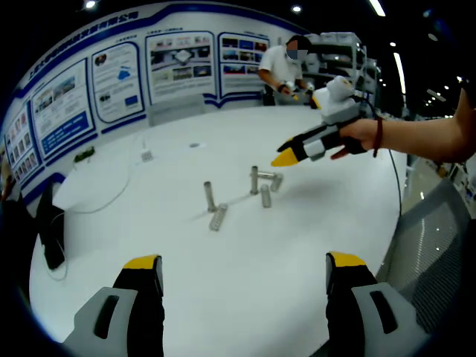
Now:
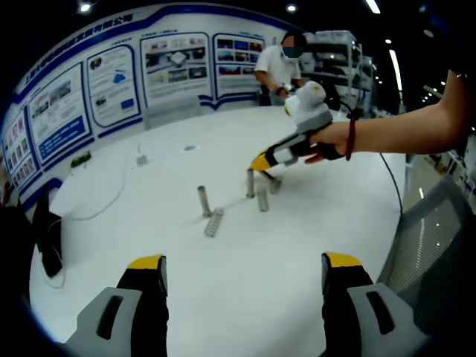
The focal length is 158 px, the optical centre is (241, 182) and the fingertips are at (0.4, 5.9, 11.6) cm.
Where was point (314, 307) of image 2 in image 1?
[315, 306]
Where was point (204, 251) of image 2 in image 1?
[207, 245]
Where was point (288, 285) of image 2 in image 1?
[290, 281]
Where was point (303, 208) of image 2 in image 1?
[306, 206]
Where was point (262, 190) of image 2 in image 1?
[265, 188]
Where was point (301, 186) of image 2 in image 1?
[305, 184]
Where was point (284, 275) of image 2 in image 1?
[286, 271]
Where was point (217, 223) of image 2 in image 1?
[221, 218]
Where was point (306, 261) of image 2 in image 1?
[308, 258]
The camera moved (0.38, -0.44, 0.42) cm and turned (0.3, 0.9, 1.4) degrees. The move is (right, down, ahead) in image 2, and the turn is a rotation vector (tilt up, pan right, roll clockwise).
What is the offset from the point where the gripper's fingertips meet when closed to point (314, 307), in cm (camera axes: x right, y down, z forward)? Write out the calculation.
In image 1: (315, 306)
Lens distortion: too large to triangulate
Estimated depth ≈ 12.6 cm
Right of the camera ≈ 8.6 cm
Down from the camera ≈ 14.7 cm
Offset = (right, down, depth) − fingertips = (8.6, 14.7, 12.6) − (0.4, 5.9, 11.6) = (8.2, 8.8, 1.0) cm
Is that point where the fingertips would close? no
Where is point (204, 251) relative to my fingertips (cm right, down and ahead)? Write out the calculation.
In image 1: (207, 245)
Lens distortion: small
Without the rotation = (207, 245) rotated by (-0.3, -0.9, -1.4) degrees = (206, 247)
Disparity in y = 247 − 251 = -4 px, too small to triangulate
Estimated depth ≈ 20.7 cm
Right of the camera ≈ -5.3 cm
Down from the camera ≈ 9.9 cm
Offset = (right, down, depth) − fingertips = (-5.3, 9.9, 20.7) − (0.4, 5.9, 11.6) = (-5.7, 4.0, 9.1) cm
Is that point where the fingertips would close? no
